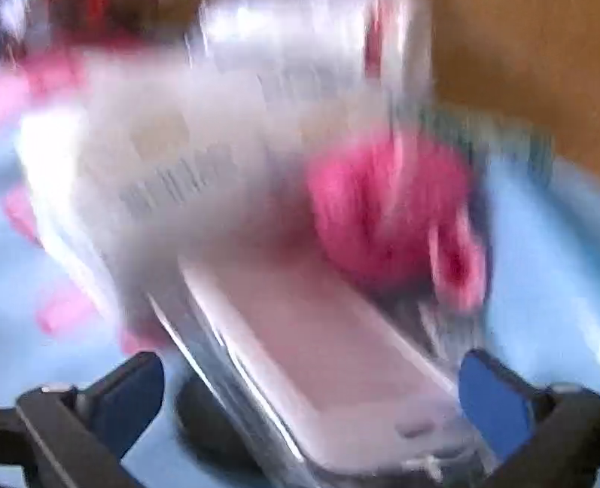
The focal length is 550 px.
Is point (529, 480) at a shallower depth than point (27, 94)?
Yes.

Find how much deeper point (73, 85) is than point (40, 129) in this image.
Close to 18.6cm.

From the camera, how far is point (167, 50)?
Depth: 44.0cm.

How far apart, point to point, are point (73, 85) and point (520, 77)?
About 33.1cm, straight-line.

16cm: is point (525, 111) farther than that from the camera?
Yes.

